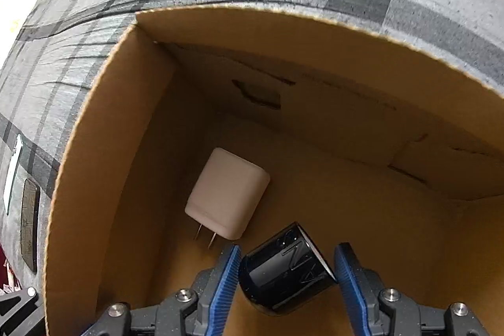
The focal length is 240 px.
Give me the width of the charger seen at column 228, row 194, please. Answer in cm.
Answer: roughly 4.3 cm
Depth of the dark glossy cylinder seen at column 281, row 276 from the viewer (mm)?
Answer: roughly 101 mm
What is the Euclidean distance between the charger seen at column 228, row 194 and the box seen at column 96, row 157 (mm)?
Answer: roughly 83 mm
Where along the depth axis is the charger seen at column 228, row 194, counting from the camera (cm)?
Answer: roughly 14.9 cm
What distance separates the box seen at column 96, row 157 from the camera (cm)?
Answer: roughly 9.2 cm
